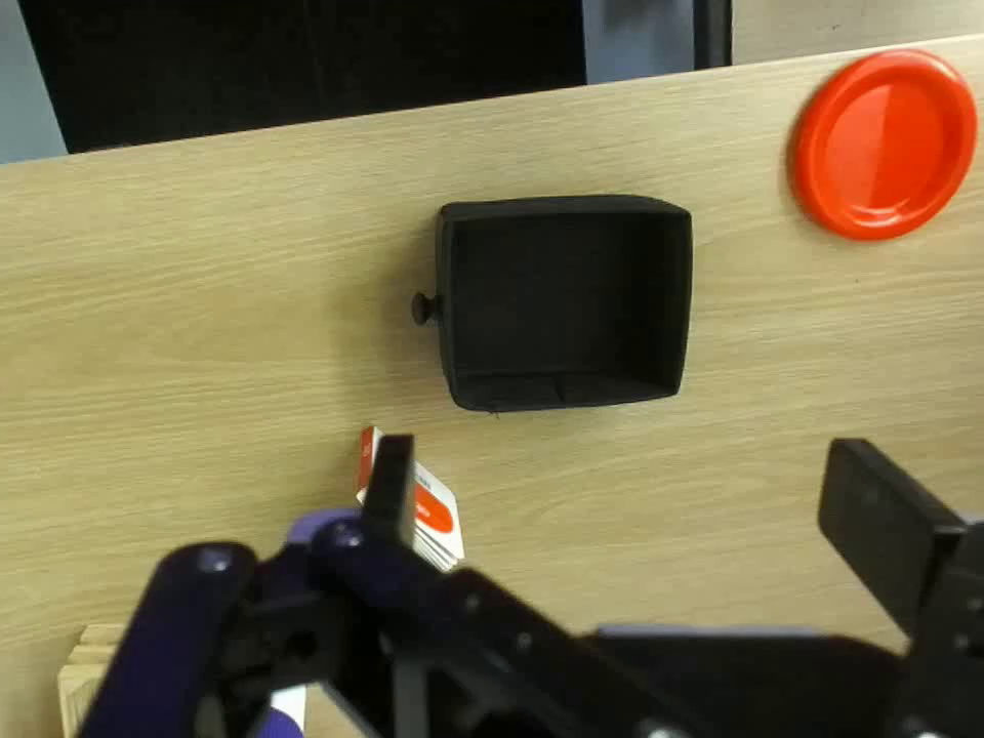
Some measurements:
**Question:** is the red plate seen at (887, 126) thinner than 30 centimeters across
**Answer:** yes

